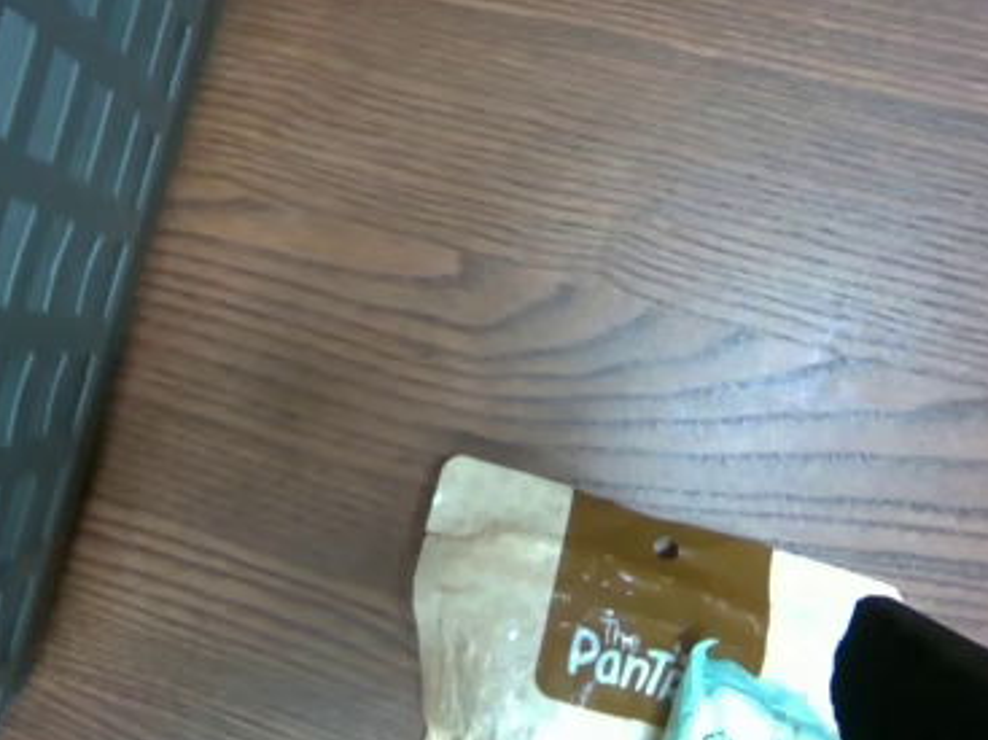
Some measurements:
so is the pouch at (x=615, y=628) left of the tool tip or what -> nope
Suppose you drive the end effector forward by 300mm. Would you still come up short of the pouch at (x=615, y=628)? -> nope
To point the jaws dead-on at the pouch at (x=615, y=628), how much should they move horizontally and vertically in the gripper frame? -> right: 66mm, down: 126mm
